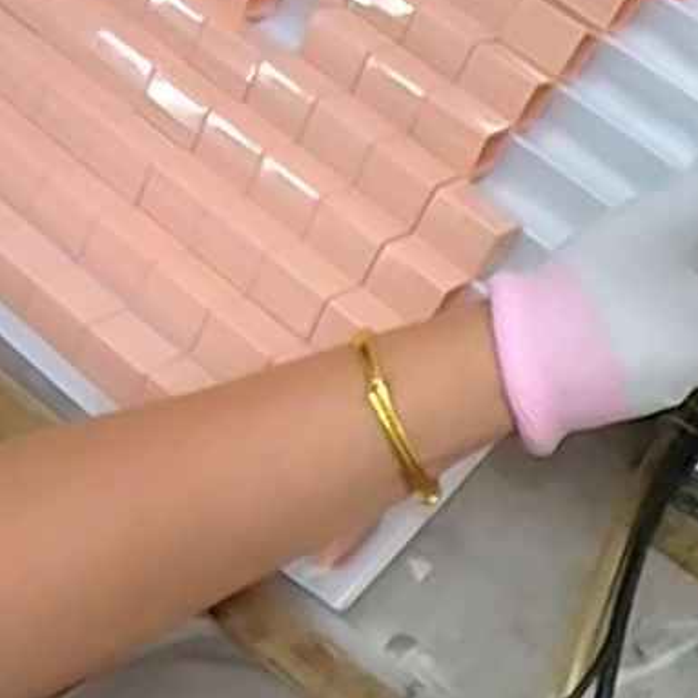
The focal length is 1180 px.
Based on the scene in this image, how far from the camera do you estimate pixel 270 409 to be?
352 mm

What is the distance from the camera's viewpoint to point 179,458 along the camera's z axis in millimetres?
343

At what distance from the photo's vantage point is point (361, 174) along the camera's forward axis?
0.456 m

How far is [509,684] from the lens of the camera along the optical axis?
1.322 feet

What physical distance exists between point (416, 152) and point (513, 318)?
12.8 cm

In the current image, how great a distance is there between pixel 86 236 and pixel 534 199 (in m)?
0.181

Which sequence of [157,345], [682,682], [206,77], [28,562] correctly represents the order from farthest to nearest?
[206,77] → [157,345] → [682,682] → [28,562]

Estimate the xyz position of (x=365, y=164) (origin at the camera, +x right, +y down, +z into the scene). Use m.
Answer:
(0.007, -0.071, 0.455)

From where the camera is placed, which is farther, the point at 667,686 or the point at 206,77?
the point at 206,77

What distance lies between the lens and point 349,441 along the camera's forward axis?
354mm

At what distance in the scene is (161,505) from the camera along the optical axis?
342mm

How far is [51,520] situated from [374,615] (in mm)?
133

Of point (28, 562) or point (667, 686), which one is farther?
point (667, 686)

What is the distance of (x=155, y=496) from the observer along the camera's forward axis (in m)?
0.341

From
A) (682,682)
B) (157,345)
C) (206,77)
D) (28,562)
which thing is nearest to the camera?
(28,562)

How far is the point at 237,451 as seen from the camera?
34.8 centimetres

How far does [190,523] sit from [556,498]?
146 mm

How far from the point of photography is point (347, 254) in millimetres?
443

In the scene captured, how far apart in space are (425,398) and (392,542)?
0.078 metres

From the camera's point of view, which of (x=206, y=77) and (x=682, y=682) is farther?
(x=206, y=77)

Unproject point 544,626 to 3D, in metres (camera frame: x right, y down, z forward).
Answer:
(0.068, 0.097, 0.410)

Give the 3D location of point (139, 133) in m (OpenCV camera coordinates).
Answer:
(-0.082, -0.085, 0.469)
